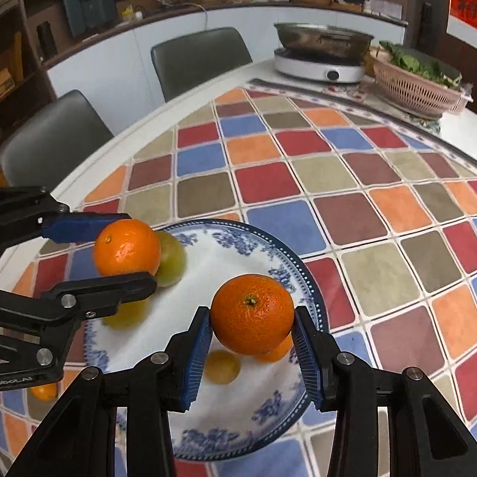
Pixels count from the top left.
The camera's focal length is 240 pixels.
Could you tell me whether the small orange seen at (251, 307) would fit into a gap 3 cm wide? no
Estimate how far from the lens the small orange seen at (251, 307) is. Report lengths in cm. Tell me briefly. The camera sees the small orange seen at (251, 307) at a depth of 10.5 cm.
